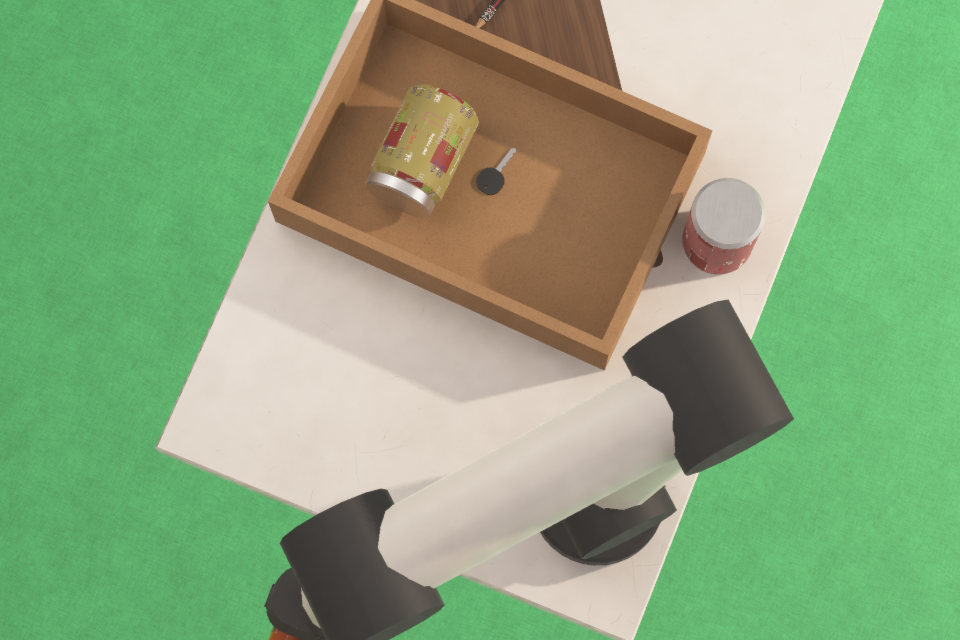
Operator: The key at (493, 176) vs the point at (539, 467): is the first one farther from the camera?
A: No B: Yes
Robot: B
Operator: Which is closer to the camera if you compare the point at (258, 588) and the jar at (421, 150)?
A: the jar at (421, 150) B: the point at (258, 588)
Robot: A
Operator: Guess how far the can at (723, 225) is from the lens.
A: 7 feet B: 4 feet
Robot: A
Operator: Does the point at (391, 203) sit beyond the 10 feet mark from the camera?
A: No B: Yes
Robot: A
Operator: how far away is the point at (287, 340) from the camera in this shot
A: 5 feet B: 7 feet C: 10 feet
Robot: B
Operator: depth of the point at (605, 93)
A: 27 feet B: 7 feet C: 17 feet D: 11 feet
Robot: B
